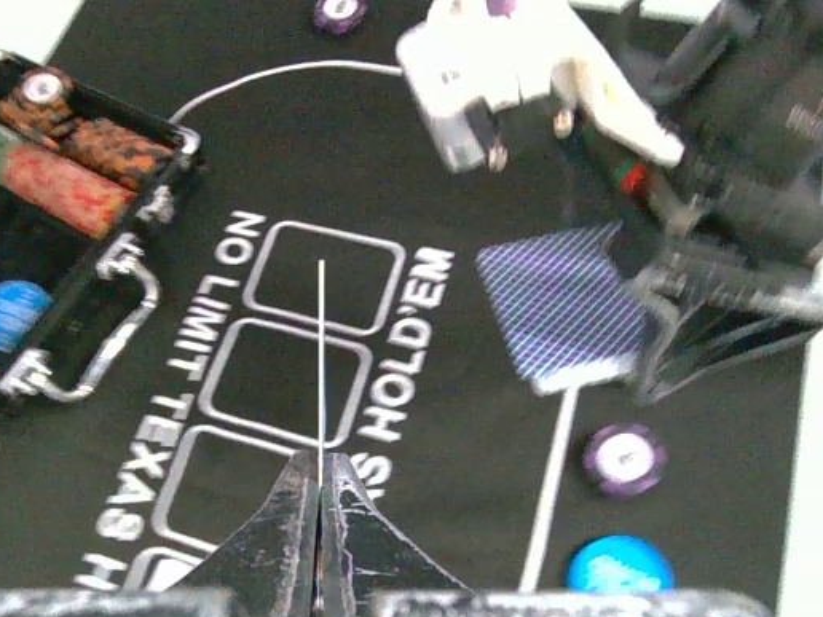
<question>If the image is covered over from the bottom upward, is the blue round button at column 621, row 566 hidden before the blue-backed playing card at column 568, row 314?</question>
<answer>yes</answer>
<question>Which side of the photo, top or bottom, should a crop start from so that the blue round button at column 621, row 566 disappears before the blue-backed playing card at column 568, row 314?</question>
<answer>bottom</answer>
